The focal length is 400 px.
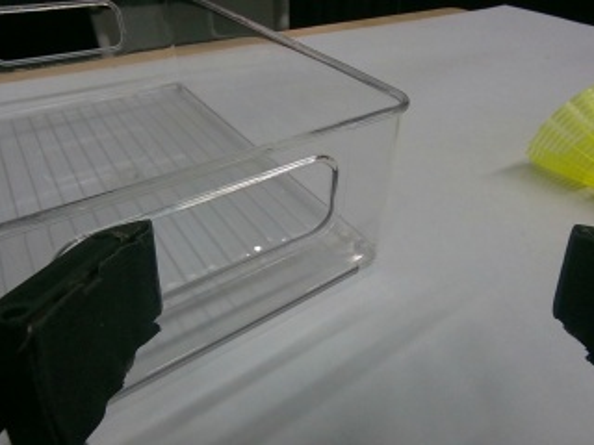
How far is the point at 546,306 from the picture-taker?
171 mm

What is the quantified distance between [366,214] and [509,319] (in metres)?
0.075

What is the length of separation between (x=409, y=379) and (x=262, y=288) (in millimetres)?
71

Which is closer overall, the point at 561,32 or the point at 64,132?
the point at 64,132

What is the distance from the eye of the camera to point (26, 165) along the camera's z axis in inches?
9.78

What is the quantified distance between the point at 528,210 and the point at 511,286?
6.4cm

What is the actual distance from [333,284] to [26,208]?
0.547ft

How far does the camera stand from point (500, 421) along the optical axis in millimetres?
134

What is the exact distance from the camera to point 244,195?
227mm

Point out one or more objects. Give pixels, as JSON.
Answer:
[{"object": "bin", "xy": [205, 186]}]

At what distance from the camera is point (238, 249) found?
0.196 meters

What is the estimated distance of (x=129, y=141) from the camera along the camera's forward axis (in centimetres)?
27.1

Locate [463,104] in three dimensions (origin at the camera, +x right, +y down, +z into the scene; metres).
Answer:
(0.139, -0.098, 0.328)

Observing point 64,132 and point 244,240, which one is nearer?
point 244,240

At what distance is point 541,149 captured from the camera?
0.237m

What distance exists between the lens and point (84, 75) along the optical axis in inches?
14.02

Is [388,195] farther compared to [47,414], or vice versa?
[388,195]

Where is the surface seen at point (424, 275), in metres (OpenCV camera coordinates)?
(0.059, 0.025, 0.184)
